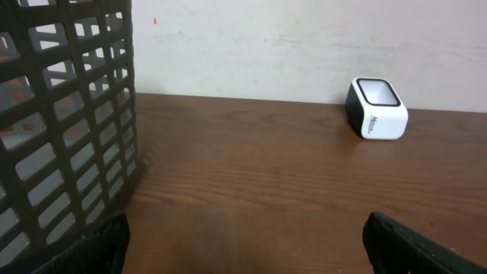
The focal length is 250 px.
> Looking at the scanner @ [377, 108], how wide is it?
12 cm
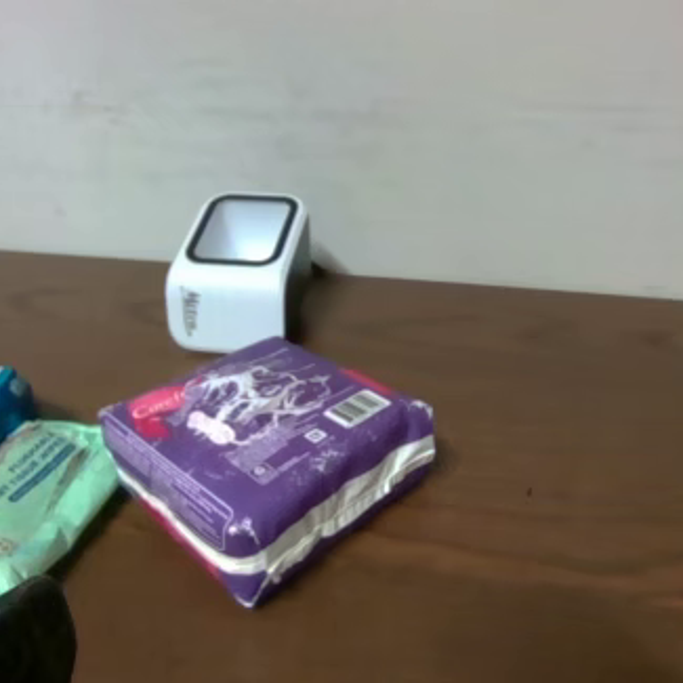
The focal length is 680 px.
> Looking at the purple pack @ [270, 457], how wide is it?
12 cm
